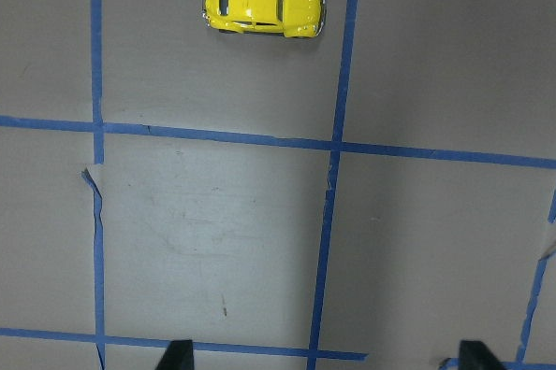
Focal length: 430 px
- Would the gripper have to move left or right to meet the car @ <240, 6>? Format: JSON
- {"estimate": "left"}
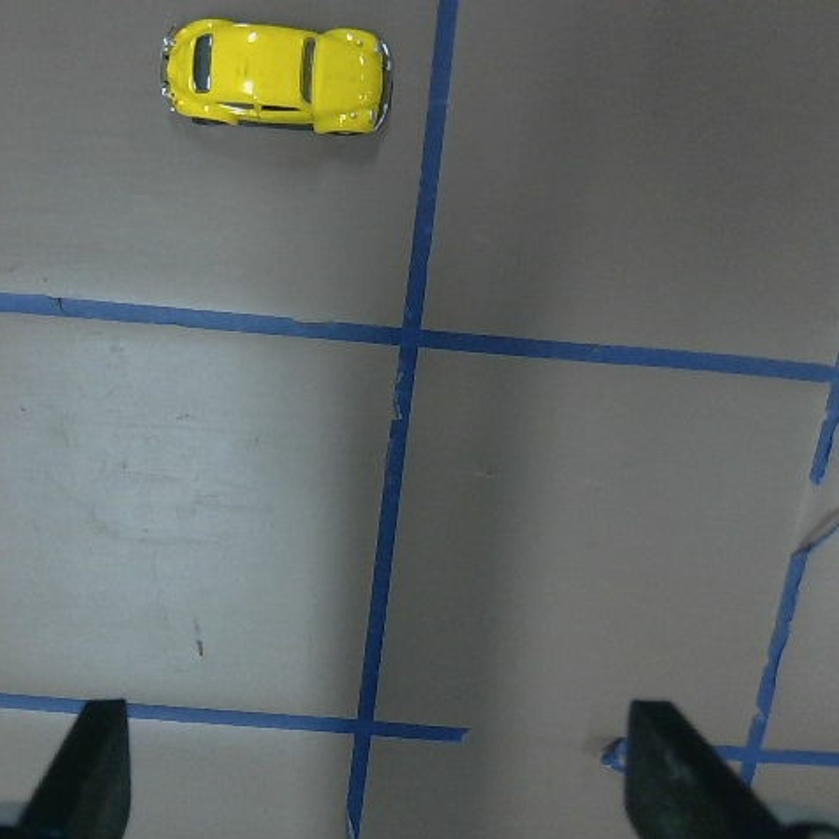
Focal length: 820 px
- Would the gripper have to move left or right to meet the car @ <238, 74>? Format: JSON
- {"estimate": "left"}
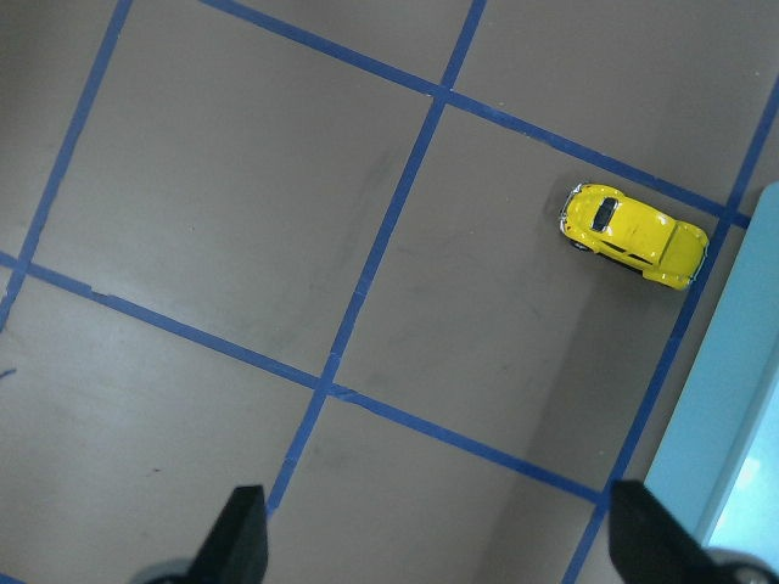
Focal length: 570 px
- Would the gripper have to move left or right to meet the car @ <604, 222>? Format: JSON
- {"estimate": "right"}
